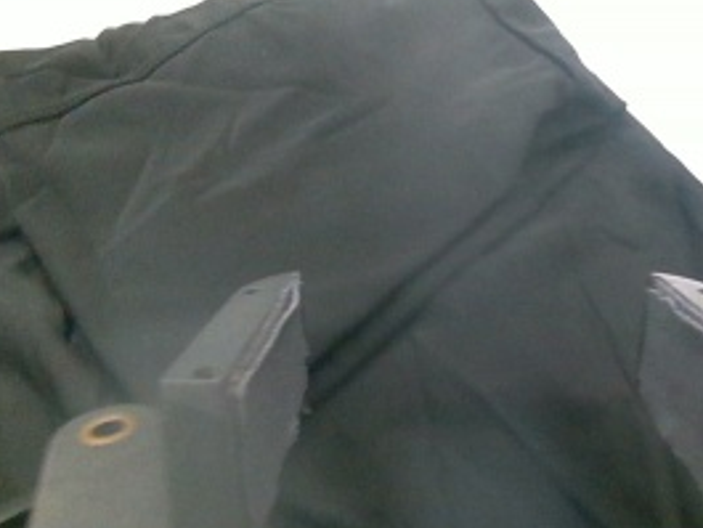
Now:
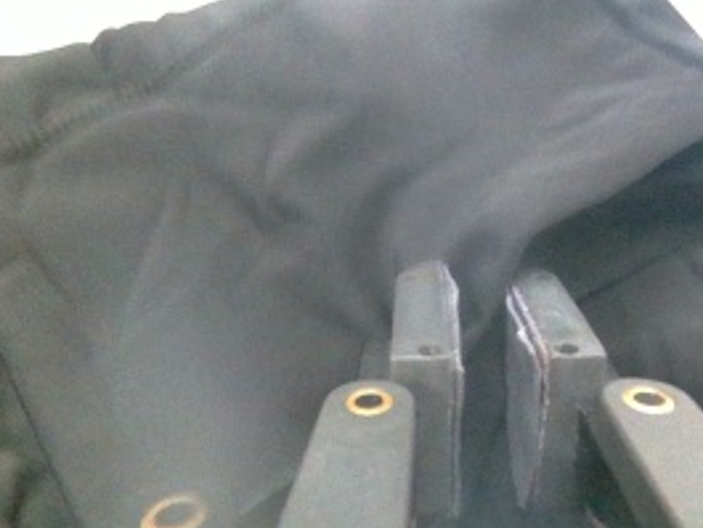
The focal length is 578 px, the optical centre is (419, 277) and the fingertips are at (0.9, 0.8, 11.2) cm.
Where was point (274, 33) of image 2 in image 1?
[235, 32]
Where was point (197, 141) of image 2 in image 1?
[176, 111]
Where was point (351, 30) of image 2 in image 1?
[294, 30]
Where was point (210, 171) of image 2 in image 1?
[185, 131]
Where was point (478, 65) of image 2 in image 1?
[388, 56]
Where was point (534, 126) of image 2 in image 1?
[428, 101]
